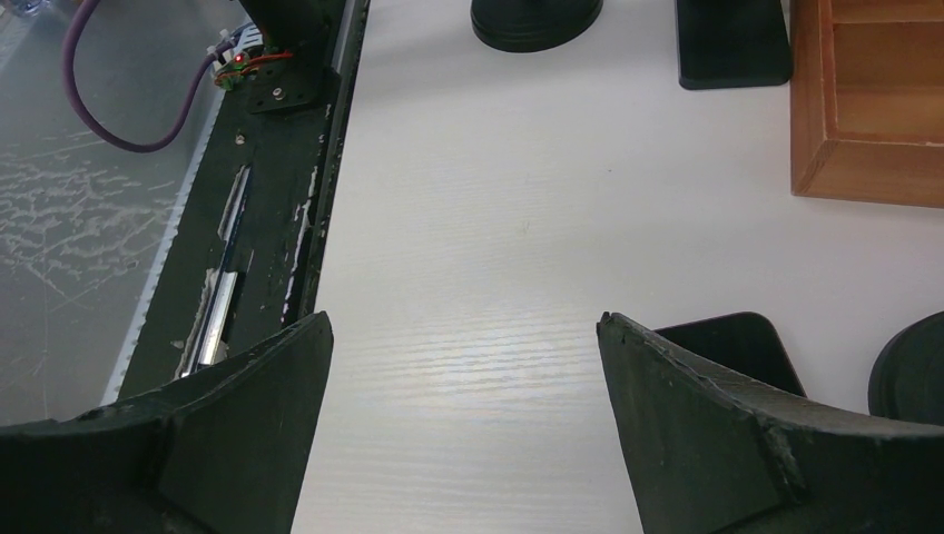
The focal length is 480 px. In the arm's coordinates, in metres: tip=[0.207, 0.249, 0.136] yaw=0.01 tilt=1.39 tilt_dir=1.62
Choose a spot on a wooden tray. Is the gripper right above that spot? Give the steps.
Wooden tray: at (866, 89)
Going straight down, the gripper lands at: (513, 412)
Error right in the image ≈ 0.233 m
Error up in the image ≈ 0.188 m
Image right, in the arm's axes = (cos(yaw), sin(yaw)) = (cos(0.01), sin(0.01)) = (1.000, 0.010)
Image up, in the arm's axes = (-sin(yaw), cos(yaw)) = (-0.010, 1.000)
Move = error right × image right + error up × image up = 0.233 × (1.000, 0.010) + 0.188 × (-0.010, 1.000) = (0.231, 0.190) m
Target = tip + move = (0.207, 0.249) + (0.231, 0.190) = (0.438, 0.439) m
Distance to move = √(0.231² + 0.190²) = 0.299 m
Lined up (within 0.02 m)? 0.299 ≥ 0.02, so no
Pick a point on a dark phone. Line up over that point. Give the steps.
Dark phone: at (736, 55)
Going straight down, the gripper lands at: (513, 412)
Error right in the image ≈ 0.167 m
Error up in the image ≈ 0.236 m
Image right, in the arm's axes = (cos(yaw), sin(yaw)) = (cos(0.01), sin(0.01)) = (1.000, 0.010)
Image up, in the arm's axes = (-sin(yaw), cos(yaw)) = (-0.010, 1.000)
Move = error right × image right + error up × image up = 0.167 × (1.000, 0.010) + 0.236 × (-0.010, 1.000) = (0.165, 0.238) m
Target = tip + move = (0.207, 0.249) + (0.165, 0.238) = (0.372, 0.487) m
Distance to move = √(0.165² + 0.238²) = 0.290 m
Lined up already (within 0.02 m)? 0.290 ≥ 0.02, so no
